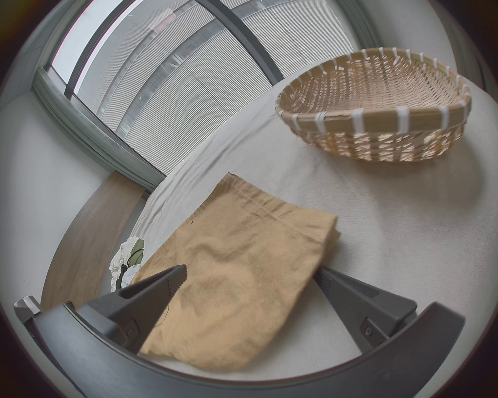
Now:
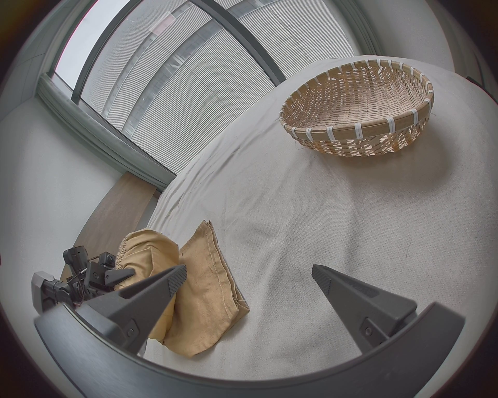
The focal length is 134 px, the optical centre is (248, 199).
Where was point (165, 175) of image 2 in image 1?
[155, 177]
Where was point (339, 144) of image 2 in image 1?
[366, 141]
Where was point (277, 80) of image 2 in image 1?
[275, 79]
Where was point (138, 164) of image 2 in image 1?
[126, 164]
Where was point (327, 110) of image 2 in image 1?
[333, 103]
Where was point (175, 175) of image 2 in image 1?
[165, 176]
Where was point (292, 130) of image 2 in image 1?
[294, 118]
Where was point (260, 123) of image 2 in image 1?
[254, 121]
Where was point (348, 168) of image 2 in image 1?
[370, 176]
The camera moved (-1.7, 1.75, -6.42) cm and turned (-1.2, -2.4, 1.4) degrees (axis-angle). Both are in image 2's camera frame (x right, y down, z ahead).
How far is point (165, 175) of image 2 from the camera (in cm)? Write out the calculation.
Match in image 1: (155, 177)
Lens distortion: too large to triangulate
Estimated depth ~ 128.0 cm
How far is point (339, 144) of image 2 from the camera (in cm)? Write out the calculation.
Match in image 1: (366, 141)
Lens distortion: too large to triangulate
Estimated depth ~ 14.0 cm
